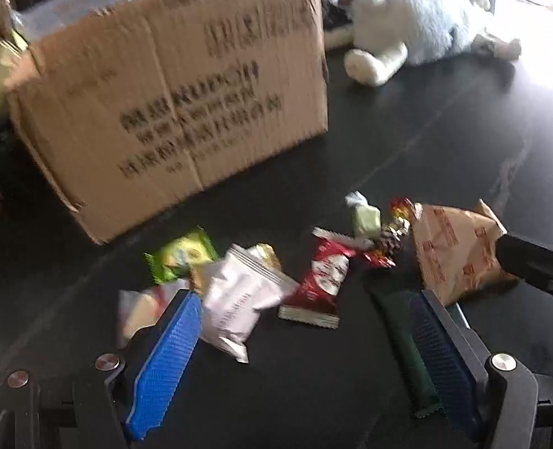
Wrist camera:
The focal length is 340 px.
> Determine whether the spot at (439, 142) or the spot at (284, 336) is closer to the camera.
The spot at (284, 336)
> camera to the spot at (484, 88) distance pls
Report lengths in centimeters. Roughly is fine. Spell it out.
Thirty-five centimetres
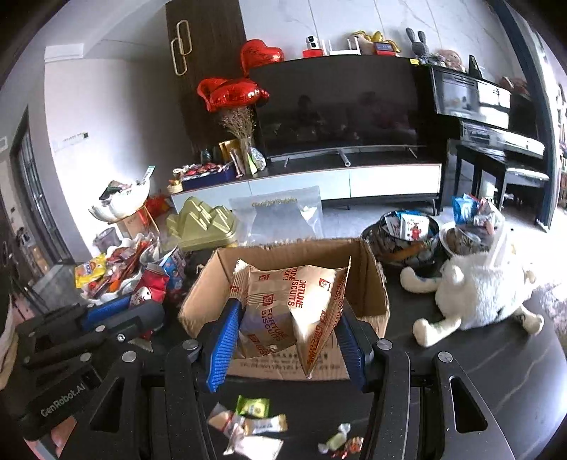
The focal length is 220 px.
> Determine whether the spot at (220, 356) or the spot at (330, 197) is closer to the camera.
The spot at (220, 356)
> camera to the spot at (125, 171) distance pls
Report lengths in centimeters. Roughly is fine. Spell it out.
One hundred ninety-five centimetres
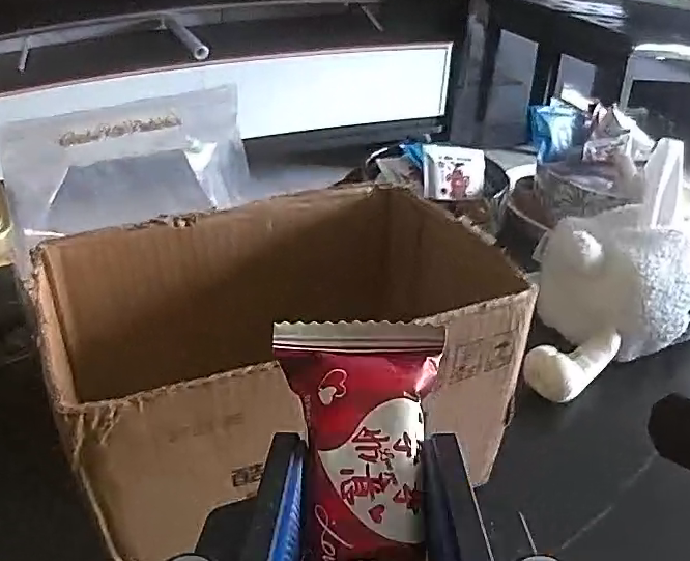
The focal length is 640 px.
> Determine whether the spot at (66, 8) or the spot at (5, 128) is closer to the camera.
The spot at (5, 128)
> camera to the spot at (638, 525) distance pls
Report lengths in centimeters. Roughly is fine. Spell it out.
Thirty-six centimetres
